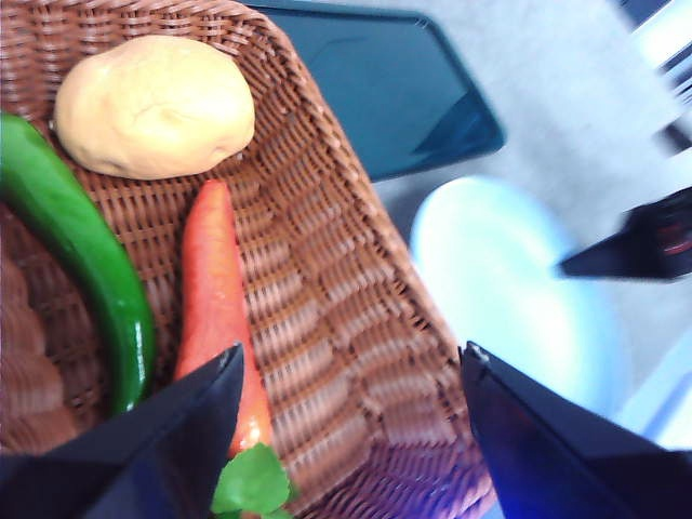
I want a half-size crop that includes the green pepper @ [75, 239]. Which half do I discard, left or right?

right

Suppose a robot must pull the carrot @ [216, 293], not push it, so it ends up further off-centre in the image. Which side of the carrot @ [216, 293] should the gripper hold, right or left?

left

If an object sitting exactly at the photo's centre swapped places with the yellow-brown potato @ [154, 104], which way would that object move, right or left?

left

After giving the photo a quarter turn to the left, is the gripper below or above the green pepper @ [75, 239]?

above

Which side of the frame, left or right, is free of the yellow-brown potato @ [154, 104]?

right

